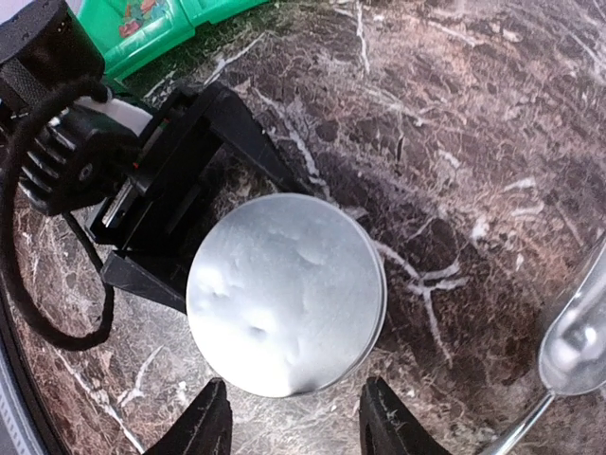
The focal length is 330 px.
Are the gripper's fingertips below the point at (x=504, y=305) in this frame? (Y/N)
Y
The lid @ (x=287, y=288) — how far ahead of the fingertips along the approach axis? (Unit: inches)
1.5
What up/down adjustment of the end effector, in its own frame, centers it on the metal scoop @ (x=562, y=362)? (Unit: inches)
0.9 down
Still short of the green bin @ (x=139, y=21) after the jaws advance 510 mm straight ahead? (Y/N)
N
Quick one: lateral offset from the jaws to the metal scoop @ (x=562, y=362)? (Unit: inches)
5.3 to the right
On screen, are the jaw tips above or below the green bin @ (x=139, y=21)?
below
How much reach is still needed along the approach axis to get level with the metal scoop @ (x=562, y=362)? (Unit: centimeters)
1.3
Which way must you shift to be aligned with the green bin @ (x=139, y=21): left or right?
left
